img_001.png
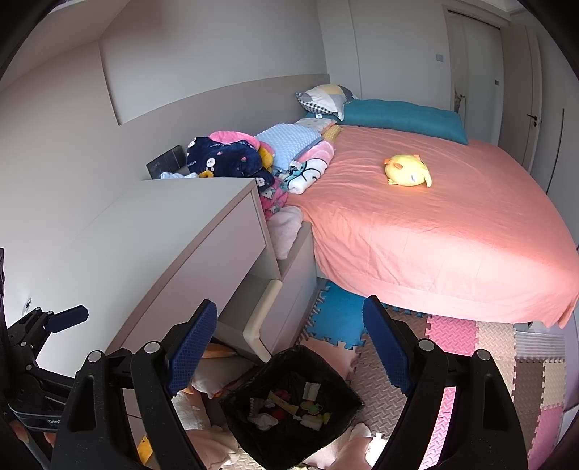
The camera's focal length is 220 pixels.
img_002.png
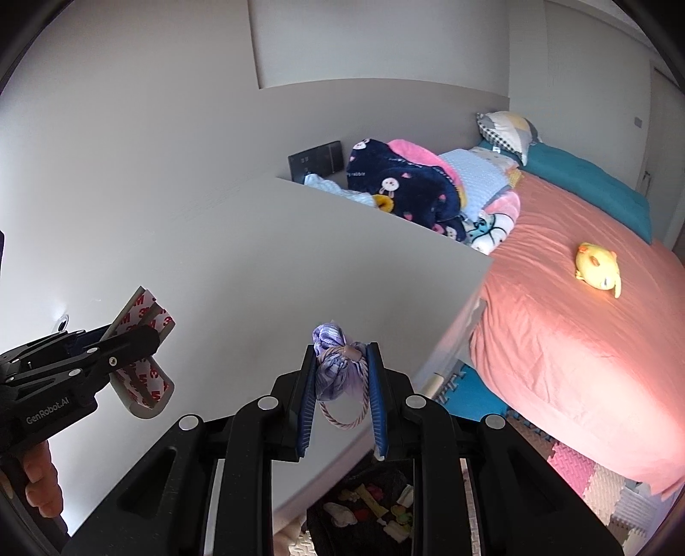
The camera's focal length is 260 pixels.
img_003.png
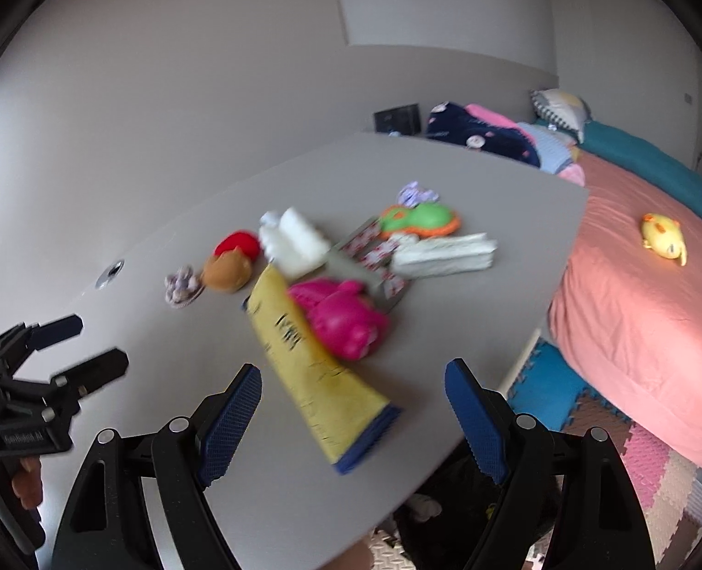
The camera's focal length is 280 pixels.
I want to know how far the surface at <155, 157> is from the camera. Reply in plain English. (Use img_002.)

The camera sees the surface at <155, 157> at a depth of 341 mm.

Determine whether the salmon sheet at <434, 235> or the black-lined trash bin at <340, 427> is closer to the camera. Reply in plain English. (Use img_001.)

In the depth comparison of the salmon sheet at <434, 235> and the black-lined trash bin at <340, 427>, the closer one is the black-lined trash bin.

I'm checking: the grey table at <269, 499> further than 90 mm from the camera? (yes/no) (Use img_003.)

Yes.

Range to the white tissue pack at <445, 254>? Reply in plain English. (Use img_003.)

In camera coordinates, the white tissue pack at <445, 254> has a depth of 186 mm.

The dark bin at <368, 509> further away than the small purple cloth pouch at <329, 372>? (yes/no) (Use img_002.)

Yes.

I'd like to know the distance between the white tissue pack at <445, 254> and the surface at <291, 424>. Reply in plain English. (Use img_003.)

The white tissue pack at <445, 254> and the surface at <291, 424> are 146 mm apart.

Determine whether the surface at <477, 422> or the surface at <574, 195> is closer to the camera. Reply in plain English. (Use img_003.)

Between the surface at <477, 422> and the surface at <574, 195>, the one closer to the camera is the surface at <477, 422>.

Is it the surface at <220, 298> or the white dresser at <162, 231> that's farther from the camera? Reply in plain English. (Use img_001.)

Of the two, the surface at <220, 298> and the white dresser at <162, 231>, the farther is the surface at <220, 298>.

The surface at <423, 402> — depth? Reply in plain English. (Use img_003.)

The surface at <423, 402> has a depth from the camera of 142 mm.

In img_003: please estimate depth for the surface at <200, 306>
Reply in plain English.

The distance from the camera to the surface at <200, 306> is 231 mm.

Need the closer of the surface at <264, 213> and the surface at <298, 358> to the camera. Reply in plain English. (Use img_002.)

Of the surface at <298, 358> and the surface at <264, 213>, the one nearer the lens is the surface at <298, 358>.

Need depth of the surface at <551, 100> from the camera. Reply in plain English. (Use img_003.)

The camera sees the surface at <551, 100> at a depth of 1096 mm.

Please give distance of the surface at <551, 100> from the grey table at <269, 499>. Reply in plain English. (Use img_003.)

distance from the surface at <551, 100> to the grey table at <269, 499> is roughly 2009 mm

